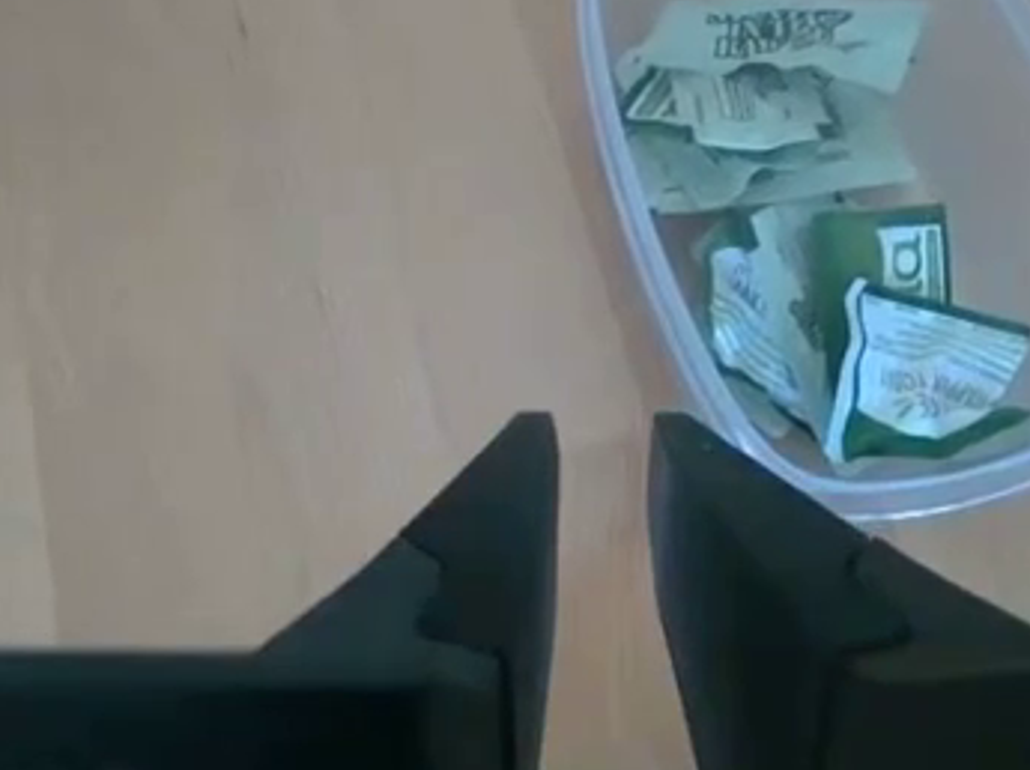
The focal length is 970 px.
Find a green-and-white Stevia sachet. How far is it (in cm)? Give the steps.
Location: (932, 356)
Endpoints: (840, 369), (1005, 395)
Size in the image = √((1005 − 840)² + (395 − 369)²) = 167 px
Physical size ≈ 3.8 cm
Distance = focal length × physical size ÷ size in the image = 970 × 3.8 ÷ 167 = 22.1 cm
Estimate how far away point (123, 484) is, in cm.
22.2
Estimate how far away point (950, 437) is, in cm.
21.3
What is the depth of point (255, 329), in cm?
23.4
